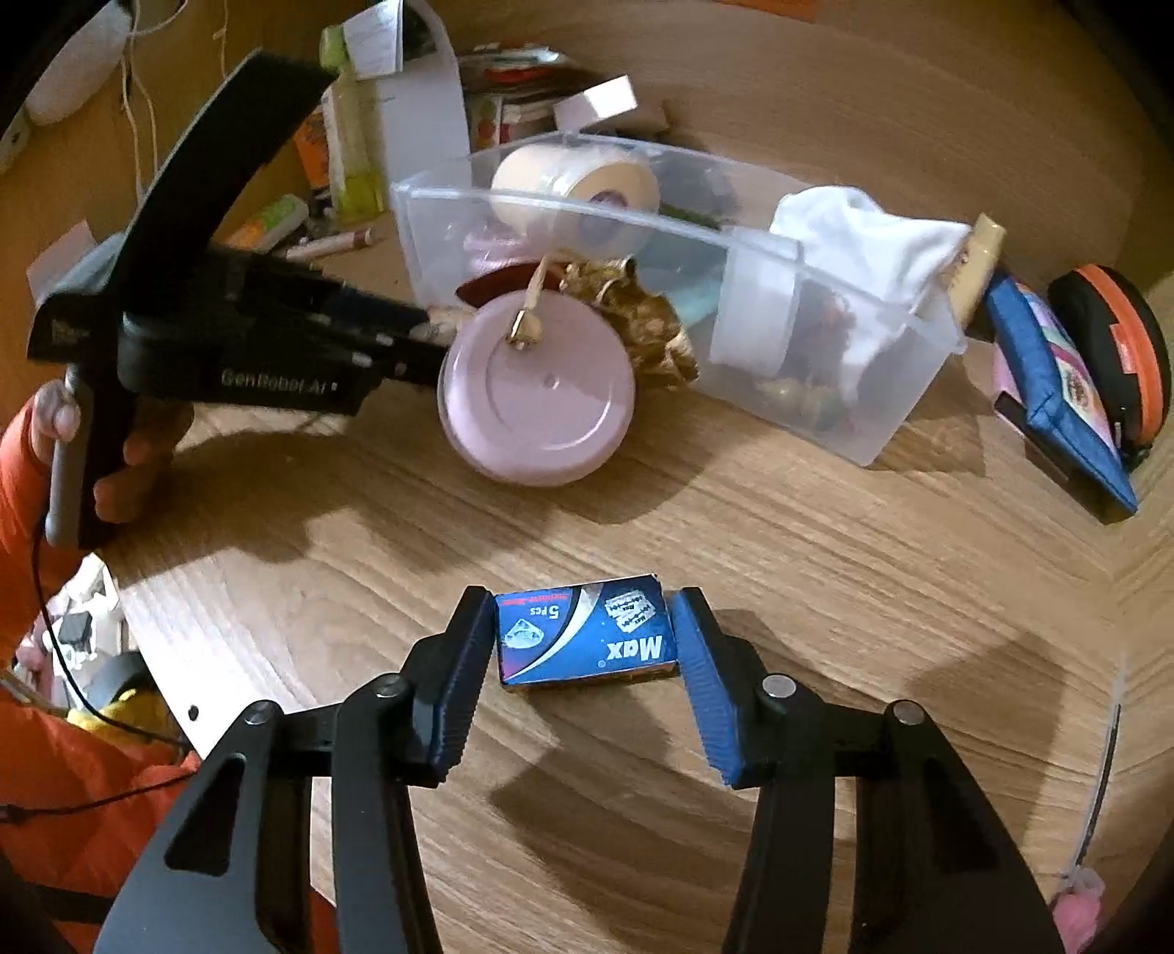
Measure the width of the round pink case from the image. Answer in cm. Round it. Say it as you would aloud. six centimetres
